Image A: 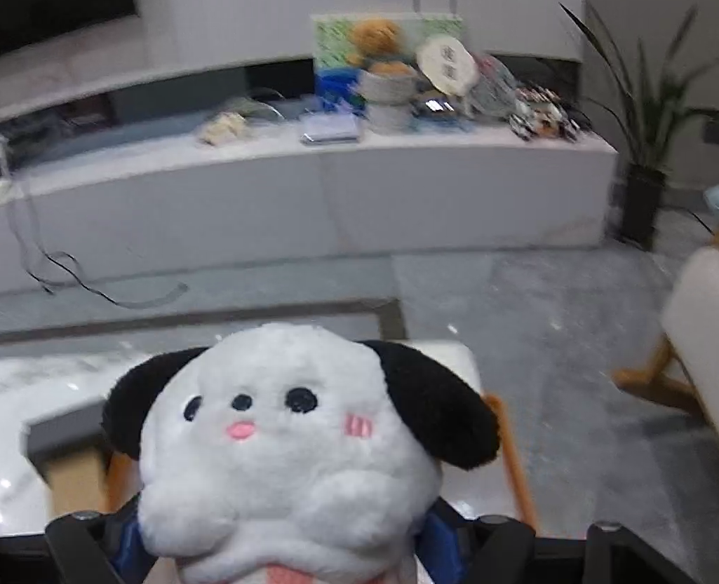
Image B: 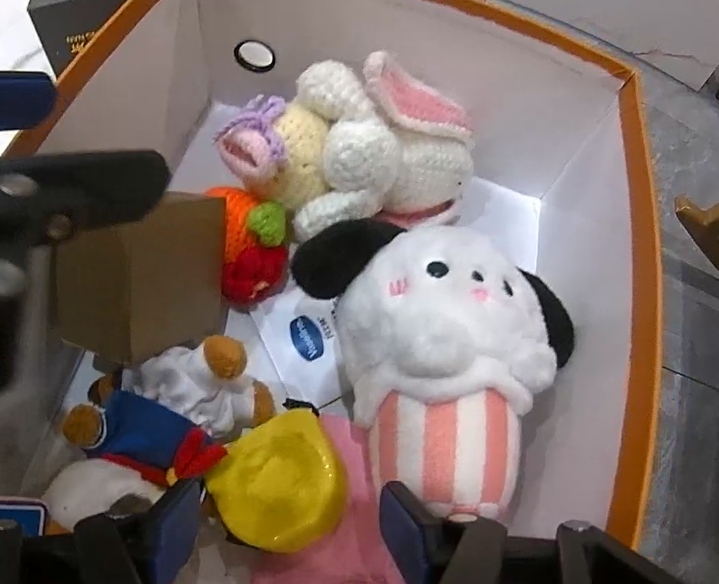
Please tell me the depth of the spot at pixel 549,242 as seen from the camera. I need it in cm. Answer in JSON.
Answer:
{"estimate_cm": 25}
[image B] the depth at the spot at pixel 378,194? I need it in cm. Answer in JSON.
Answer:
{"estimate_cm": 21}
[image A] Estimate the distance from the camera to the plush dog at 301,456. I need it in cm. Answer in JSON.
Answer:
{"estimate_cm": 9}
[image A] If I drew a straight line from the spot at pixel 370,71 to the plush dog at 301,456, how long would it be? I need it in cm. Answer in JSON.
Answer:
{"estimate_cm": 124}
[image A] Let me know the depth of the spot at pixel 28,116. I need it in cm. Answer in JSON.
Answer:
{"estimate_cm": 125}
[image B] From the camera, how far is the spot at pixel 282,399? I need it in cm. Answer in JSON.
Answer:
{"estimate_cm": 21}
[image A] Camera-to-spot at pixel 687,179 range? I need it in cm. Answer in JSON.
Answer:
{"estimate_cm": 149}
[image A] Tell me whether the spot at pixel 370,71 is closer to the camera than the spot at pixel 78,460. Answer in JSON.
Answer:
{"estimate": false}
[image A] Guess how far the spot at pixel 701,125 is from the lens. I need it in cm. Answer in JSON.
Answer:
{"estimate_cm": 139}
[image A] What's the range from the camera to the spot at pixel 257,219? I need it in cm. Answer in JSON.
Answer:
{"estimate_cm": 128}
